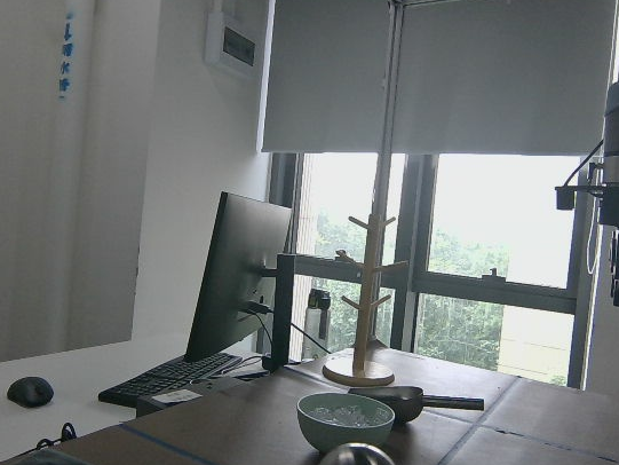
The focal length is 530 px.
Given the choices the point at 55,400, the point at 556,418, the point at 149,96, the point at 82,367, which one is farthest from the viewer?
the point at 149,96

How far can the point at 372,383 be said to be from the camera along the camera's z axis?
107.1cm

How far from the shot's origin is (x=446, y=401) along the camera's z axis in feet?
2.74

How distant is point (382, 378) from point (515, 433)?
29.2cm

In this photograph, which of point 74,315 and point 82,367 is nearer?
point 82,367

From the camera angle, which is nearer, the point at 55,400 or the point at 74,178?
the point at 55,400

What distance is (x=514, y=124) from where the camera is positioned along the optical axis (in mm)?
2461

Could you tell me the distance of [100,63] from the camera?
99.52 inches

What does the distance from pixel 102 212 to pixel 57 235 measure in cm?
22.8

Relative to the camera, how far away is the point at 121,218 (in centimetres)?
242.9

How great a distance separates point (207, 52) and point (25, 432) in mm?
2148

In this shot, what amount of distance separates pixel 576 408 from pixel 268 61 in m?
2.62

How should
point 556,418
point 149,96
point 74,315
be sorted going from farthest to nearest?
1. point 74,315
2. point 149,96
3. point 556,418

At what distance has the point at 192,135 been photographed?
263.8 centimetres

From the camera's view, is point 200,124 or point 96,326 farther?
point 200,124

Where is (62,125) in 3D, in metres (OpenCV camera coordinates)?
(-1.129, -0.489, 2.467)

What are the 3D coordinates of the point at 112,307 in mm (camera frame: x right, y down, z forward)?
(-894, 341, 2434)

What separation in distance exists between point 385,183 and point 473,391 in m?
0.59

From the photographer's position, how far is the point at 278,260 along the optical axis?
1221mm

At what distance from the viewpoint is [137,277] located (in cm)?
238.5

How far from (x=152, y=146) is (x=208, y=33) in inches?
27.20

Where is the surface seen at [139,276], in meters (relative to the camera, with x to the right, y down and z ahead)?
(-0.761, 0.197, 2.391)

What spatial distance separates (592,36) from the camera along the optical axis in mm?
2319
